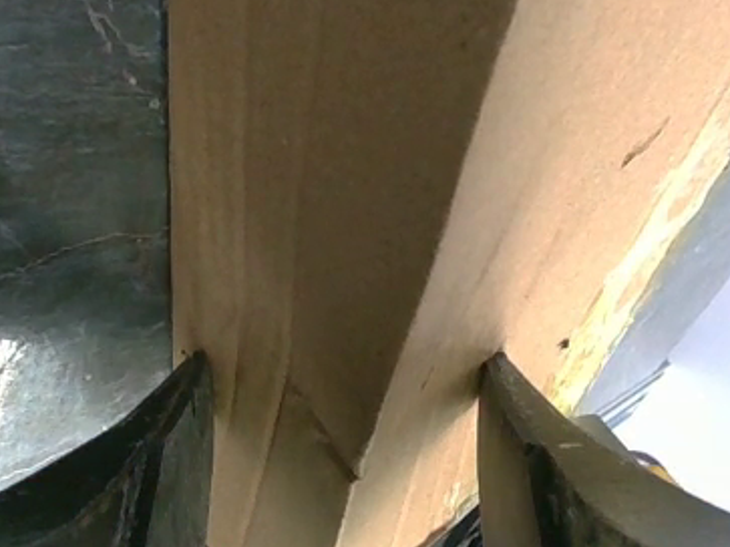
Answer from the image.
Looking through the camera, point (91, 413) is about 146 millimeters away.
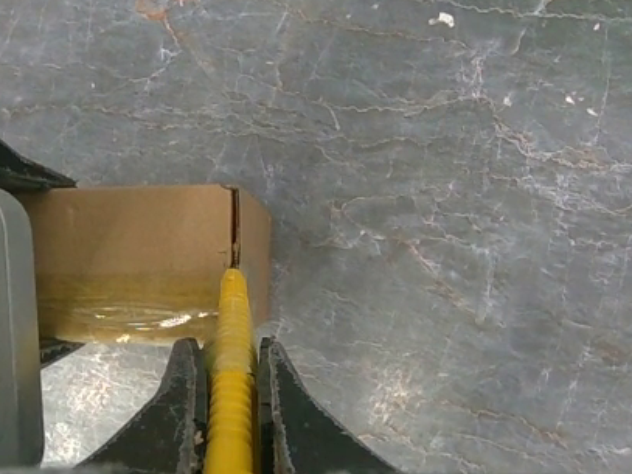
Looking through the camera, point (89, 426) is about 279 millimeters away.
